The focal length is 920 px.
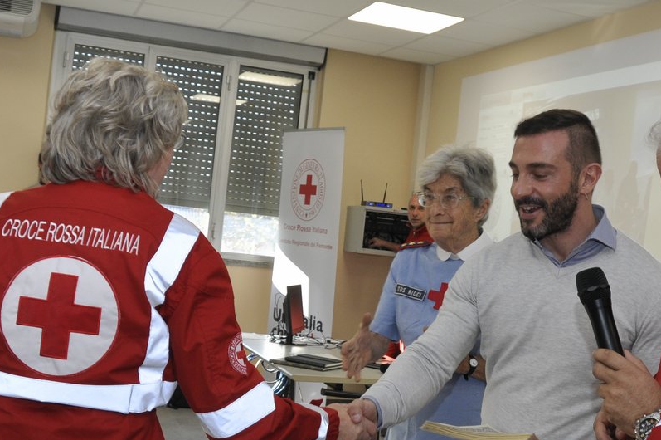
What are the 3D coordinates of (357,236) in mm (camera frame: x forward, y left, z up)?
(8645, -261, -155)

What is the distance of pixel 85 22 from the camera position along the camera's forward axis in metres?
8.40

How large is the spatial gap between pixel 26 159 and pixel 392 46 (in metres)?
3.39

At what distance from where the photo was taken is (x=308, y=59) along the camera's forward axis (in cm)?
892

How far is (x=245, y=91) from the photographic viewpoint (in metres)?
9.04

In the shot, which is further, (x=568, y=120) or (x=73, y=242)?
(x=568, y=120)

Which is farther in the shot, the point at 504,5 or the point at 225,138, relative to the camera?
the point at 225,138

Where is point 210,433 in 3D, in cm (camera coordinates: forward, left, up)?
(176, 23, -41)

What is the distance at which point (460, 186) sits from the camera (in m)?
3.11

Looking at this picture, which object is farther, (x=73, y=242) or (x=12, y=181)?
(x=12, y=181)

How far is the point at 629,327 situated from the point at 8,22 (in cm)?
676

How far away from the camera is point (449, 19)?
7244 mm

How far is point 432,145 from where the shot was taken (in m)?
8.93

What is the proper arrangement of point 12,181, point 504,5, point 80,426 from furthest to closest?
1. point 12,181
2. point 504,5
3. point 80,426

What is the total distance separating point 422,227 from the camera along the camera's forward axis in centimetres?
376

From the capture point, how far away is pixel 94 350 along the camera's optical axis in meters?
1.62

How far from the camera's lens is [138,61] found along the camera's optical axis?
860 centimetres

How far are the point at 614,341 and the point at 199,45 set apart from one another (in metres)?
7.48

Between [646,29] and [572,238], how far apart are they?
167 inches

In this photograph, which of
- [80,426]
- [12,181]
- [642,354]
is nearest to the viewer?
[80,426]

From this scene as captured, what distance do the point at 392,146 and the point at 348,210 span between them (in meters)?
0.84

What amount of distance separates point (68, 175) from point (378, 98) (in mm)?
7573

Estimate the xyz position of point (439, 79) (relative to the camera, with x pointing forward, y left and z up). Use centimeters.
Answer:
(903, -106, 136)
